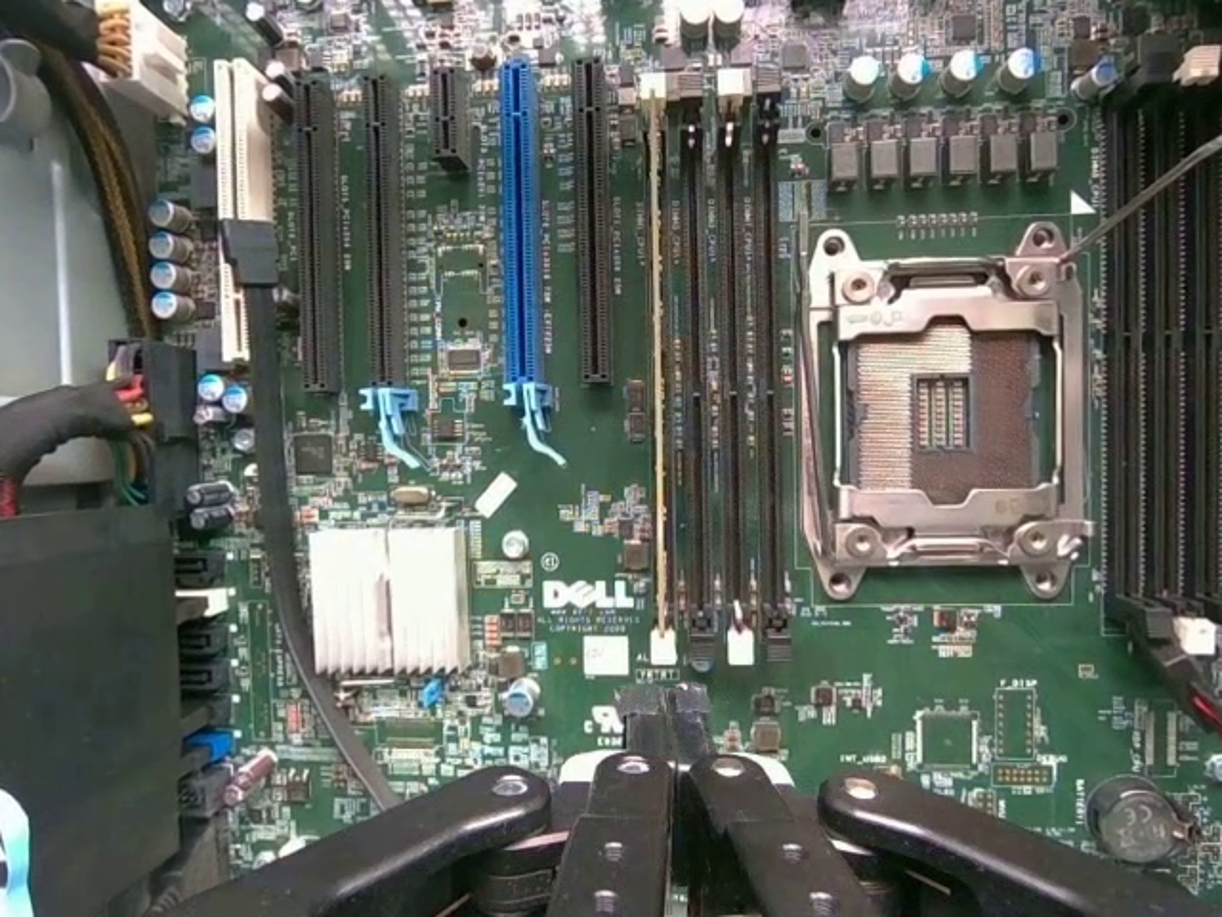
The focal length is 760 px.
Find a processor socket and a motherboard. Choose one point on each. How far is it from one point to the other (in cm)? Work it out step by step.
Processor socket: pixel (944, 363), depth ≈ 20.7 cm
Motherboard: pixel (707, 363), depth ≈ 21.4 cm
Gap across the image ≈ 6.5 cm
Depth gap = 21.4 − 20.7 = 0.7 cm
Total distance = √(gap across the image² + depth gap²) = √(6.5² + 0.7²) = 6.5 cm
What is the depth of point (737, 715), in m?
0.218
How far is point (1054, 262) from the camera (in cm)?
20.1
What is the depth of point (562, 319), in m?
0.220
